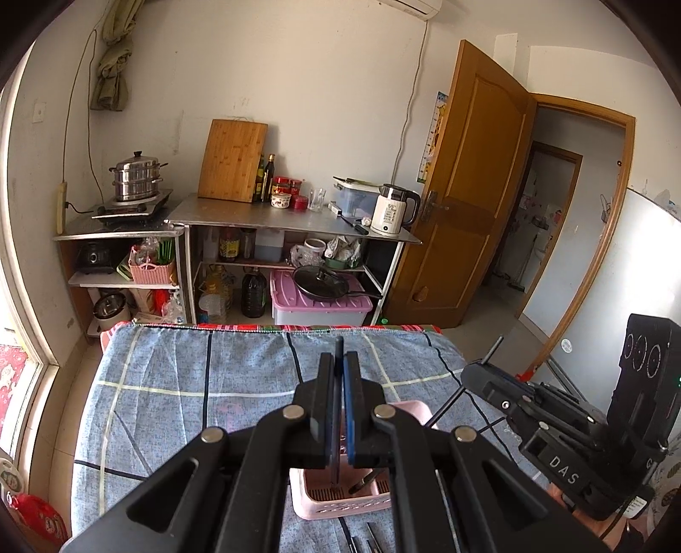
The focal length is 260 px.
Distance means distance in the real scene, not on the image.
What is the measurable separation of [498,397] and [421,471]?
0.362 feet

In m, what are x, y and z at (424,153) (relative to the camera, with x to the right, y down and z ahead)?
(0.581, -0.919, 1.491)

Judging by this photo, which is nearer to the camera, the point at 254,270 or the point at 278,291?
the point at 278,291

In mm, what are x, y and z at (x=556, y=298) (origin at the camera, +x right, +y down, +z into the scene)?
(2310, 66, 2028)

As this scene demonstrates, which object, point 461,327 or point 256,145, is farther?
point 461,327

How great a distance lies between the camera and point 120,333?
391 mm

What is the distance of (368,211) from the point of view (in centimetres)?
135.2

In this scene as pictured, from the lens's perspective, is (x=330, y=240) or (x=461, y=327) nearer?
(x=330, y=240)

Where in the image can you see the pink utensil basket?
(340, 506)

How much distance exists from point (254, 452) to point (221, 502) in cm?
2.0

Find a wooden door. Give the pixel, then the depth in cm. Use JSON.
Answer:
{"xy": [468, 191], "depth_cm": 132.3}

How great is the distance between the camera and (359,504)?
22.4 cm

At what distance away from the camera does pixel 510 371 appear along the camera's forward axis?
5.507 feet

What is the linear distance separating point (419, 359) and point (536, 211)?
376.8 cm

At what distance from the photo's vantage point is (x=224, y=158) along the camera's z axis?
1.147 metres

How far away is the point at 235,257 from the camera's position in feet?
4.545

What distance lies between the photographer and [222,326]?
0.509m

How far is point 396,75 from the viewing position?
45.31 inches

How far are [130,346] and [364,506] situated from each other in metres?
0.475

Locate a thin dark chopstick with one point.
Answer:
(339,347)

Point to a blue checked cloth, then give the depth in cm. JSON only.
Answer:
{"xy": [192, 382], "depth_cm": 37.0}
